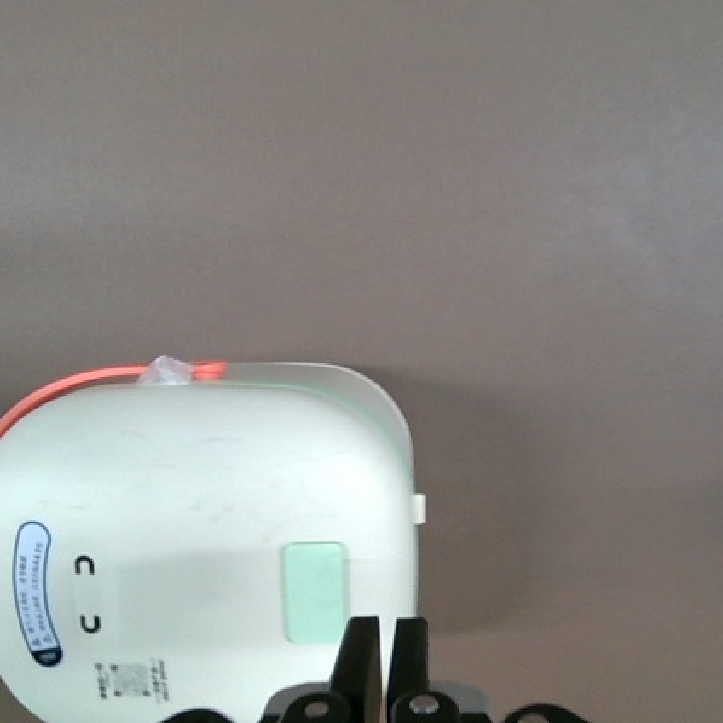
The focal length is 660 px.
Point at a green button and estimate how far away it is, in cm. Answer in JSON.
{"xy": [316, 584], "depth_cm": 26.9}
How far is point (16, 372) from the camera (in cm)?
44.0
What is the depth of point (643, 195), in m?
0.421
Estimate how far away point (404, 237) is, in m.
0.426
